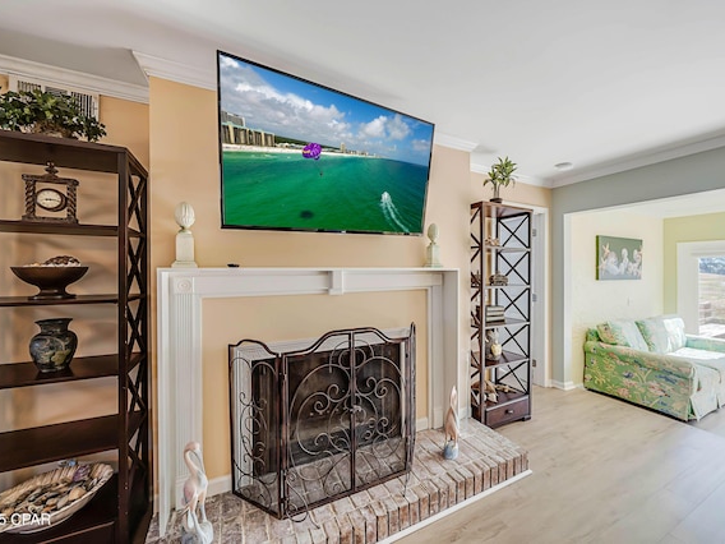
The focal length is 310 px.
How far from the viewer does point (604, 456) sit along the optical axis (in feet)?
7.85

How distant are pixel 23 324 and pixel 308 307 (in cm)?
145

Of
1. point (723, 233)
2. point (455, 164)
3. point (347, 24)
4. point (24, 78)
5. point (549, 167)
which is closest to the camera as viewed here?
point (347, 24)

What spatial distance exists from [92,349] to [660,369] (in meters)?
4.71

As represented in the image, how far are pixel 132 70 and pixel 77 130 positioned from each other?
0.51 m

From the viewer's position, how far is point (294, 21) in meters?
1.38

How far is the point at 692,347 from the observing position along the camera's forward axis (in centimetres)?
406

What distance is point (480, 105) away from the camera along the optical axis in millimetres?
2050

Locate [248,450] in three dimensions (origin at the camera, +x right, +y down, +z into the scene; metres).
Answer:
(-0.67, 1.05, 1.85)

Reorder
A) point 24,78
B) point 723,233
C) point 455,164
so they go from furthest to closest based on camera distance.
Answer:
point 723,233, point 455,164, point 24,78

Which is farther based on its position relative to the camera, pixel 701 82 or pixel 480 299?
pixel 480 299

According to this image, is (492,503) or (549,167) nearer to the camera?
(492,503)

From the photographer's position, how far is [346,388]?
2.15 metres

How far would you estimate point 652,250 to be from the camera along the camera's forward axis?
4.70 metres

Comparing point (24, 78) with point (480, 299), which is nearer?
point (24, 78)

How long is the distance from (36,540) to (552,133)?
12.5 feet

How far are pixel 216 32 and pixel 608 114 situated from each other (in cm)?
249

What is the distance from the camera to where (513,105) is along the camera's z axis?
2039 millimetres

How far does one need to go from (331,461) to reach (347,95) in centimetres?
225

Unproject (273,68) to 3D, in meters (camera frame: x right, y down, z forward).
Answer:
(-0.47, -1.07, 1.65)

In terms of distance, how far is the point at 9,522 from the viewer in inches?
53.8

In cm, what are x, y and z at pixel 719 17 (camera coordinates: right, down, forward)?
(152, -108, 129)

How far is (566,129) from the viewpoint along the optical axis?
2384 millimetres
